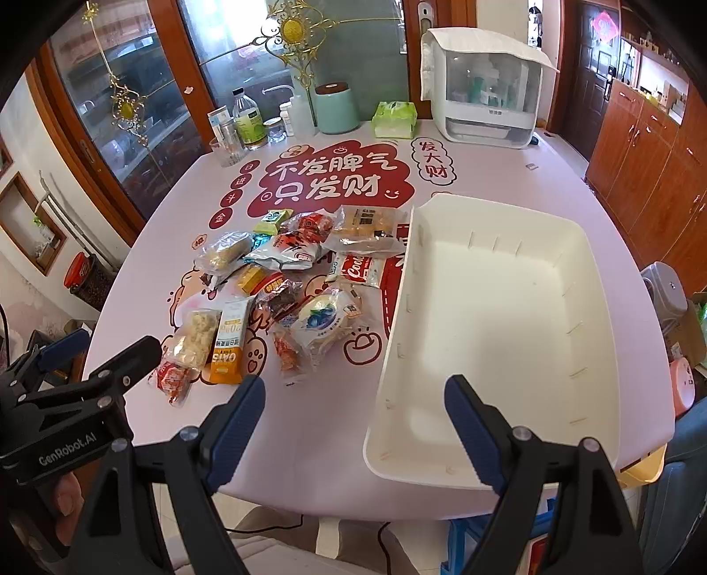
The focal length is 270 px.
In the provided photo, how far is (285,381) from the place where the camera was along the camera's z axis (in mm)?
302

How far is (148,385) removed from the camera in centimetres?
31.8

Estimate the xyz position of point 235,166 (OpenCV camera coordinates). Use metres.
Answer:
(-0.320, -0.369, 0.609)

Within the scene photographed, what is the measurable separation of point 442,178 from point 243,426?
51.3 cm

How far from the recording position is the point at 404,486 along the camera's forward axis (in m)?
0.226

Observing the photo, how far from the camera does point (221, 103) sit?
1.931ft

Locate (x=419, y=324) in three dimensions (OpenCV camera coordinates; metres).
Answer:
(0.077, 0.024, 0.314)

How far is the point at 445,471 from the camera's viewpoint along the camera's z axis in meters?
0.220

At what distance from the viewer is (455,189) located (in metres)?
0.440

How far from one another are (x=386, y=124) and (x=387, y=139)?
0.041 metres

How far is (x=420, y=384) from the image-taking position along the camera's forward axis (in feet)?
0.911

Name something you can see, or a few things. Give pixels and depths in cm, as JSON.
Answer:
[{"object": "empty white bin", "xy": [499, 322], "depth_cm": 30.0}]

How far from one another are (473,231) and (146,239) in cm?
71.5

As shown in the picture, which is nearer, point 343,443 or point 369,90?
point 343,443

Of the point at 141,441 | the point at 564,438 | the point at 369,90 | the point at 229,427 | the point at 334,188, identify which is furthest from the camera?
the point at 369,90

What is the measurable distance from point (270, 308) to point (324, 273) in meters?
0.091

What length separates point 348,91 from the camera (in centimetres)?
52.6

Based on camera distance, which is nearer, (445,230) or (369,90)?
(445,230)
